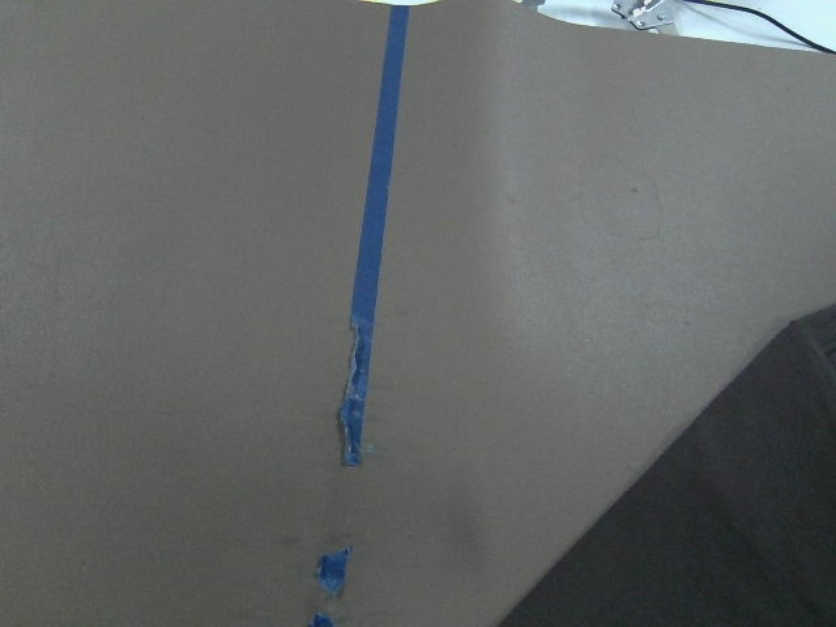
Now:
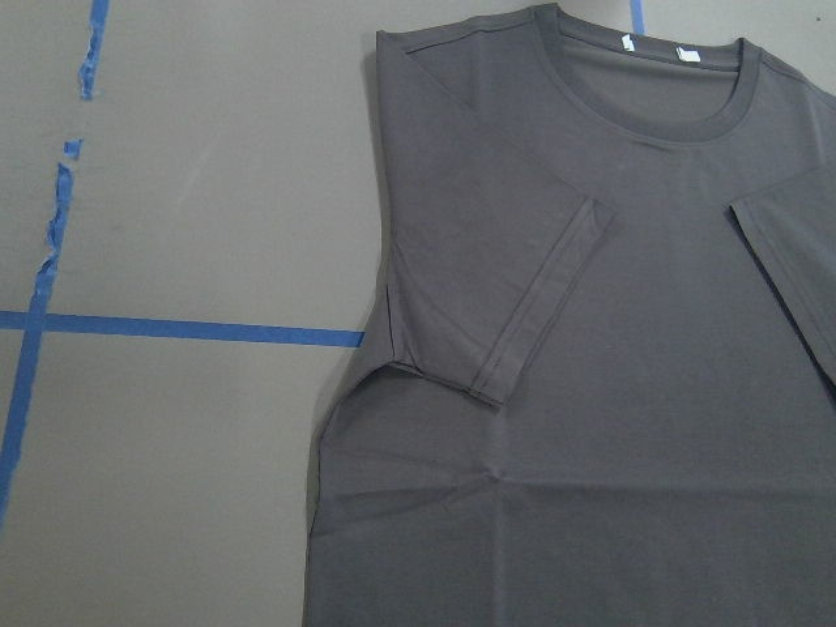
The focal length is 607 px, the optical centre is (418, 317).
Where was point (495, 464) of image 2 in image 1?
out of view
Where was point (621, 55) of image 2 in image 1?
out of view
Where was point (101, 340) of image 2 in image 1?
out of view
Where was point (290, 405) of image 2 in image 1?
out of view
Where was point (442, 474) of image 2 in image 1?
out of view
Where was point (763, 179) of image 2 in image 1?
out of view
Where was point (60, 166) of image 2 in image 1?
[312, 606]
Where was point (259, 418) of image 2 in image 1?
out of view
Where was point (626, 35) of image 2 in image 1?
out of view
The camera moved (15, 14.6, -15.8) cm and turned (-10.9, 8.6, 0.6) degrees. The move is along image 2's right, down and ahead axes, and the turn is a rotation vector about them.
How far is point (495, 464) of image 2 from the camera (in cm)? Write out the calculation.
Match in image 1: out of view, so can't triangulate
Depth ≈ 36.5 cm
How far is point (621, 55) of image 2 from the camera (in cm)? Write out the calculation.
Match in image 1: out of view, so can't triangulate
Depth ≈ 48.1 cm
